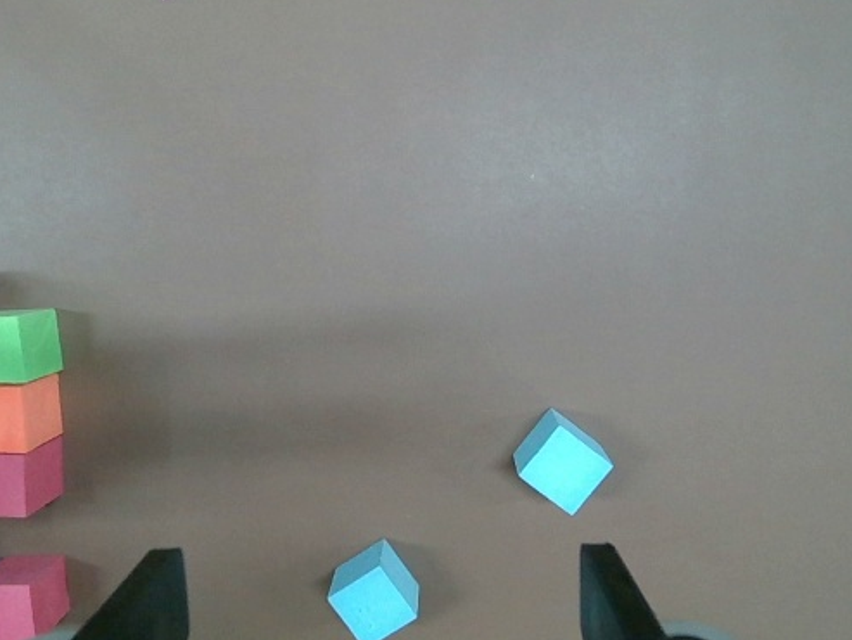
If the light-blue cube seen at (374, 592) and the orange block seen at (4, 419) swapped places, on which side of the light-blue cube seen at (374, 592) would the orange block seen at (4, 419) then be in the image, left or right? right
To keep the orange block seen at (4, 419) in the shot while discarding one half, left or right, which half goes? right
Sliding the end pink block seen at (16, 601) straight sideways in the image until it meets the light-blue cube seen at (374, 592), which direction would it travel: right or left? right
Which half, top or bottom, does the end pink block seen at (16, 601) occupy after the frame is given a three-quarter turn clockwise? bottom
